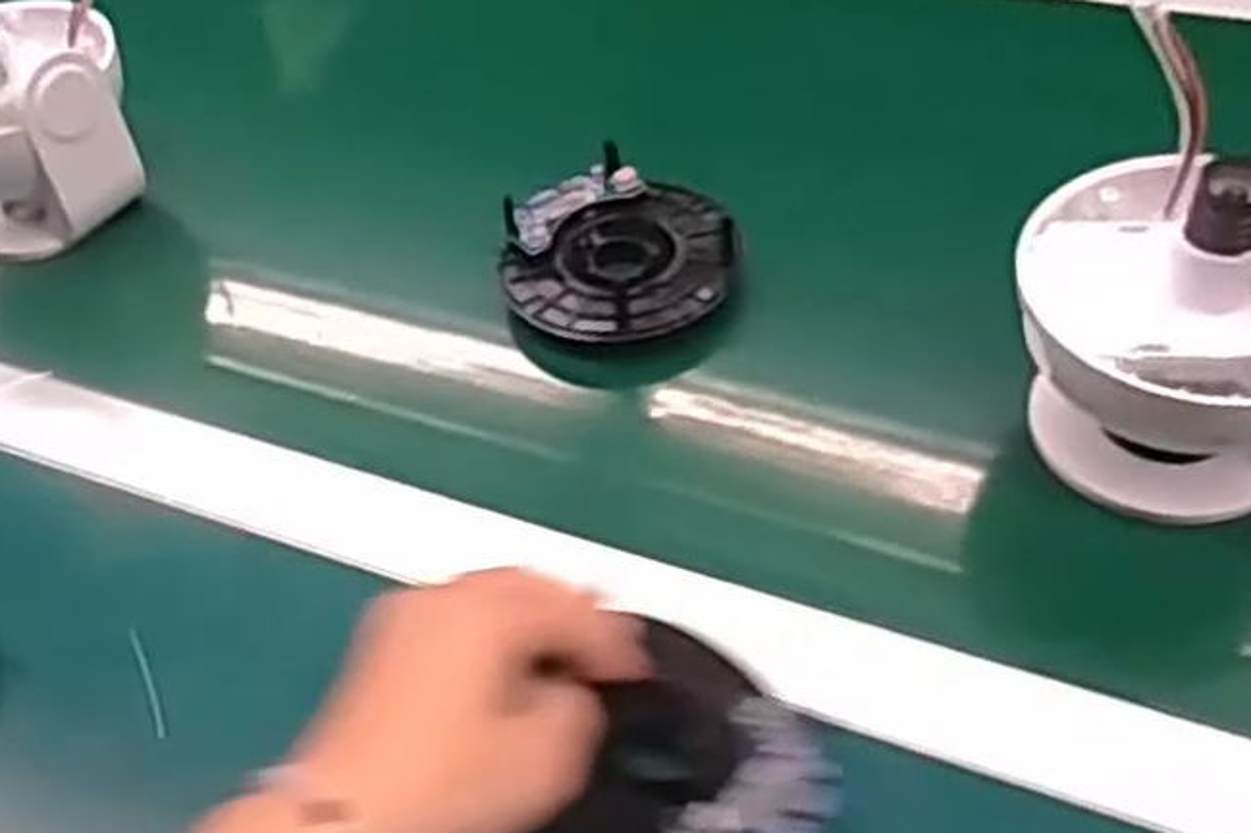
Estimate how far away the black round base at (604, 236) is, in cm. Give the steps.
Opposite edges: (500, 252), (739, 251)
Actual span: about 10.3 cm
Apparent span = sqrt((739 - 500)^2 + (252 - 251)^2) = 239 px
Focal length: about 1340 px
Depth = focal length * actual span / apparent span = 1340 * 10.3 / 239 = 57.7 cm
